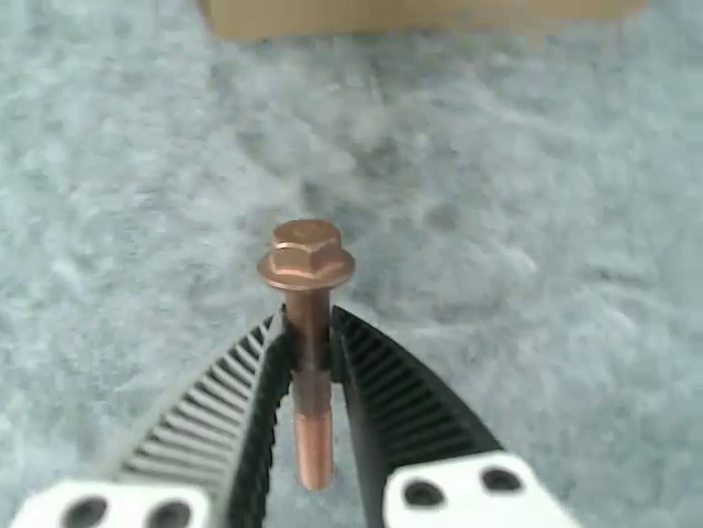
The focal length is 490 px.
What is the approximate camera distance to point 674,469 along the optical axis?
18.2 cm

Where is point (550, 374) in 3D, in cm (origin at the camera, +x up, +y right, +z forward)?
(-3.9, 7.2, 17.8)

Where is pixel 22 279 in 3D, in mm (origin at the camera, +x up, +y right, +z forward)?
(-4, -109, 165)

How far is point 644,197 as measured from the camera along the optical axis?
0.183 metres

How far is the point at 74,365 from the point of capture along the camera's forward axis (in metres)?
0.166

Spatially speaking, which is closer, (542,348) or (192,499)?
(192,499)

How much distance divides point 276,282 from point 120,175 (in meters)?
0.095

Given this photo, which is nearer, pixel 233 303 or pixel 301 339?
pixel 301 339

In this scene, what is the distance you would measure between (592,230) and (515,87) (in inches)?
2.33

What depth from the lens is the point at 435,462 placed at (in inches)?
3.10

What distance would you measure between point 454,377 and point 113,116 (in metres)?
0.149

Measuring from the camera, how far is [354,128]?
0.576 ft

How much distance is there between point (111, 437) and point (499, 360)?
5.32 inches

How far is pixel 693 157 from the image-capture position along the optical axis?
0.185m

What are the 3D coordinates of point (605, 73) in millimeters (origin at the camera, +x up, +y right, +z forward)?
(71, 94, 183)

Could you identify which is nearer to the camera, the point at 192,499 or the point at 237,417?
the point at 192,499

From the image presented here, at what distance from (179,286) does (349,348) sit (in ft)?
0.279

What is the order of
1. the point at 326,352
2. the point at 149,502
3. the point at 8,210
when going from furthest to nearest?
1. the point at 8,210
2. the point at 326,352
3. the point at 149,502

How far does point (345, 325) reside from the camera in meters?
0.114

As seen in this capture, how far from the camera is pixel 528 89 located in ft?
0.594

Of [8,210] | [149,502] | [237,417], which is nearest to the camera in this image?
[149,502]

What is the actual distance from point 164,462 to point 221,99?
0.421 feet

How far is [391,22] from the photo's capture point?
17.1 centimetres
